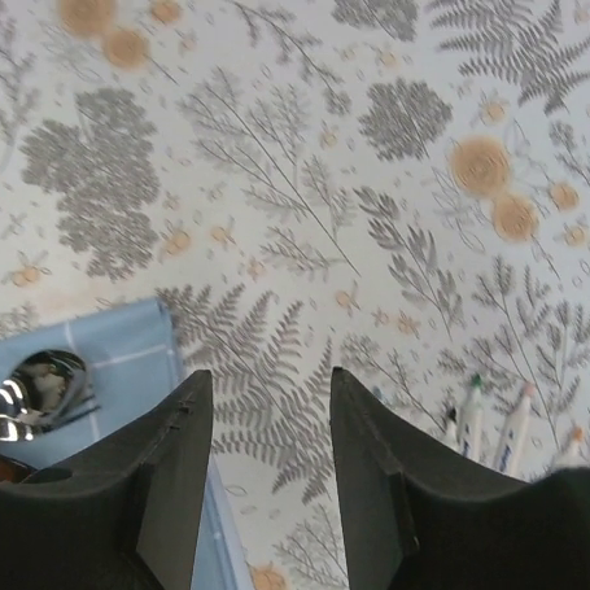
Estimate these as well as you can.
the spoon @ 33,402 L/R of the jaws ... left
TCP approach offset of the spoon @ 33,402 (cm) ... 7
